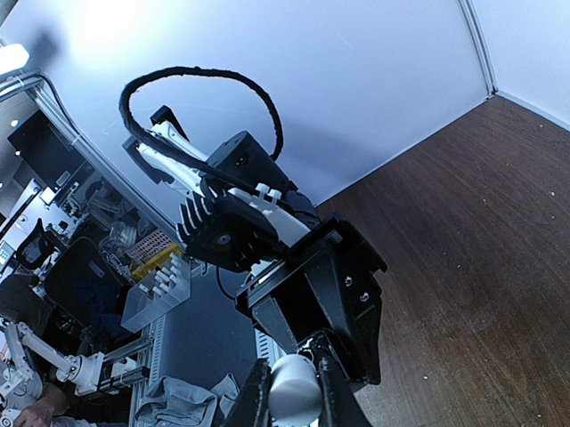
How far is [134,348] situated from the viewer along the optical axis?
2.568 feet

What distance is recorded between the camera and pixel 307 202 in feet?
0.953

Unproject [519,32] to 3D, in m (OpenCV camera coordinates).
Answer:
(0.523, -0.407, 0.461)

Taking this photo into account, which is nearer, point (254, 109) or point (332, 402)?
point (332, 402)

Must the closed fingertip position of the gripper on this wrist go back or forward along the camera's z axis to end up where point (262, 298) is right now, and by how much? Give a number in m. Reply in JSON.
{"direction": "forward", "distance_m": 0.097}

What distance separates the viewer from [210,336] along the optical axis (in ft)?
2.193

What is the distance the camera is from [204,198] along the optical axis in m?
0.141

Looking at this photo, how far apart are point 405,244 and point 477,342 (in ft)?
0.788

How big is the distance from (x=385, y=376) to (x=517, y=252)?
294 mm

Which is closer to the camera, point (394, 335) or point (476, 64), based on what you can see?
point (394, 335)

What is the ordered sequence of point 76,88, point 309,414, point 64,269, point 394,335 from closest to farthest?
point 309,414 < point 394,335 < point 76,88 < point 64,269

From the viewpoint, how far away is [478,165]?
557mm

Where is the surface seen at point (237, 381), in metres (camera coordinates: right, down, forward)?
(-0.105, 0.341, 0.537)

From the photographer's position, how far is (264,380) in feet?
0.246

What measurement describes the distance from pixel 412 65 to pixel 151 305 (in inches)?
38.95

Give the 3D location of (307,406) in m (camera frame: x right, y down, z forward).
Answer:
(0.005, 0.051, 0.067)

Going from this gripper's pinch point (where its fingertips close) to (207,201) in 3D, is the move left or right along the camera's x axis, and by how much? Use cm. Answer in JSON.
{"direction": "left", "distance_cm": 4.0}

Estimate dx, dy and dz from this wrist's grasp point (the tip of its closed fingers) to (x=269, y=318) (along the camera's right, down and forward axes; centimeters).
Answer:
(-1.4, 1.1, 8.5)

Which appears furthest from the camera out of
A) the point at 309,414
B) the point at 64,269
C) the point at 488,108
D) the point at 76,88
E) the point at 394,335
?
the point at 64,269

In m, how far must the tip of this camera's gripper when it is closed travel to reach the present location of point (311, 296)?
0.101

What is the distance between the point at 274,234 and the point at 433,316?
382 mm

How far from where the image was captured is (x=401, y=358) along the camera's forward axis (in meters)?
0.408

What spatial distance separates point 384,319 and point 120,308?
123.4 centimetres

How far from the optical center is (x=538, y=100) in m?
0.536

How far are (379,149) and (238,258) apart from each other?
27.34 inches

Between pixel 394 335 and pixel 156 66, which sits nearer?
pixel 394 335

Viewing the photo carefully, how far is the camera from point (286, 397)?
0.069 metres
